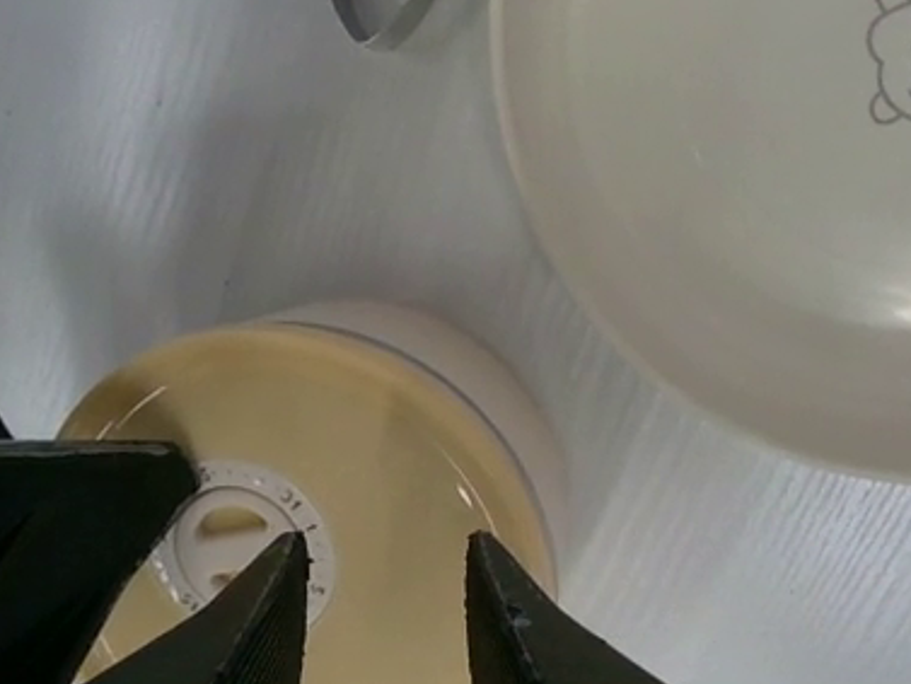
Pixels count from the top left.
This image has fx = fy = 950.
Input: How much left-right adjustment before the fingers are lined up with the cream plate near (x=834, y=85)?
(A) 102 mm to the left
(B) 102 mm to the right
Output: (B) 102 mm to the right
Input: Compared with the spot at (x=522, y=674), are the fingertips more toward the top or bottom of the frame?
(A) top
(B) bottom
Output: (A) top
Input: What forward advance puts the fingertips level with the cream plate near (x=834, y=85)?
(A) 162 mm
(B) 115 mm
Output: (B) 115 mm
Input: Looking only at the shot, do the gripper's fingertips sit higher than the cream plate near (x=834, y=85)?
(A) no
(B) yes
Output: (A) no
